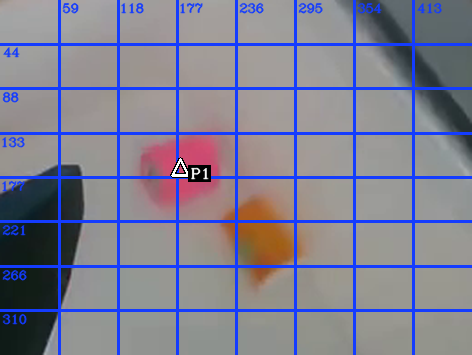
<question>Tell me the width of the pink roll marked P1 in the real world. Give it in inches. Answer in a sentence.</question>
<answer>For the pink roll marked P1, the width is 2.7 inches.</answer>
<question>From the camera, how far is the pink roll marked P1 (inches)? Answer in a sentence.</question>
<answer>From the look of it, the pink roll marked P1 is 18.8 inches from the camera.</answer>
